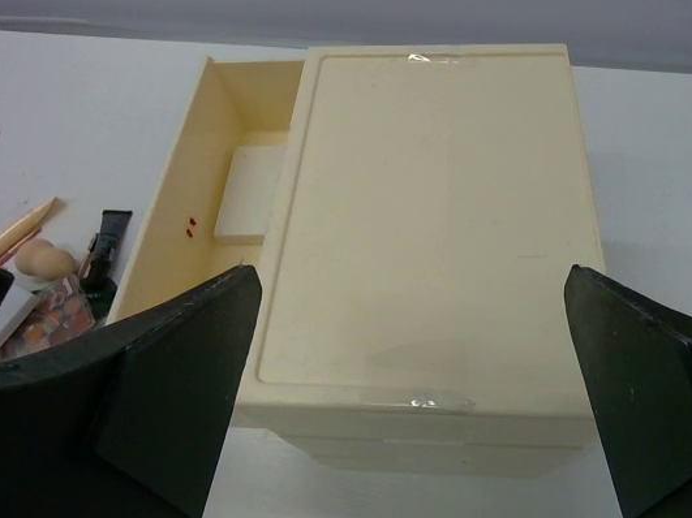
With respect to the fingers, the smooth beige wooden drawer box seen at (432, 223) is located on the right.
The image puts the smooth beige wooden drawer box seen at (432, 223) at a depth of 10.2 in.
